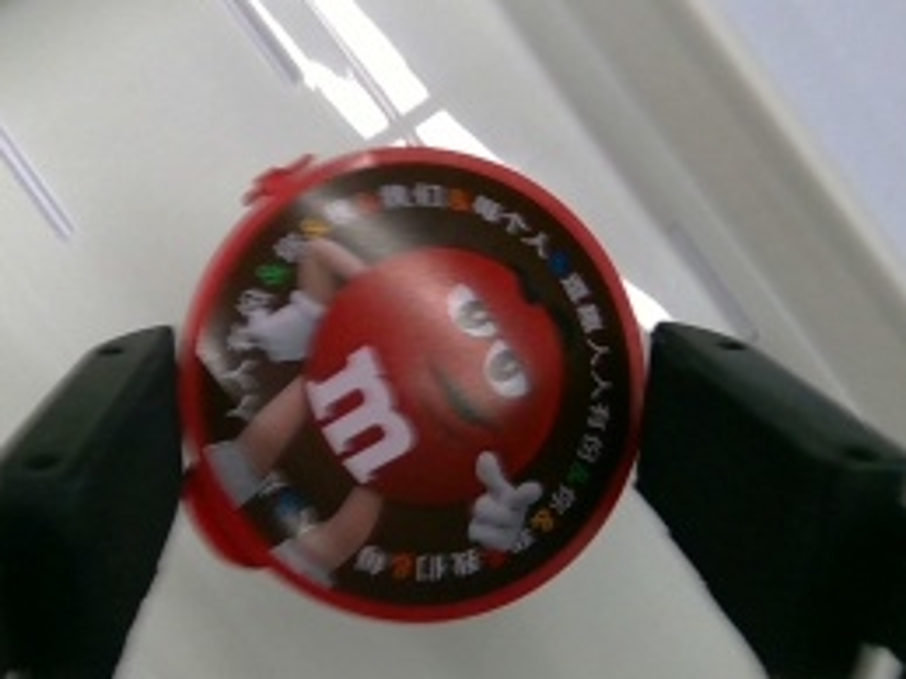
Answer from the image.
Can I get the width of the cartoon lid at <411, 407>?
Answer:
6 centimeters
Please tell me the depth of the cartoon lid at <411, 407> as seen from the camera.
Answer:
9 centimeters
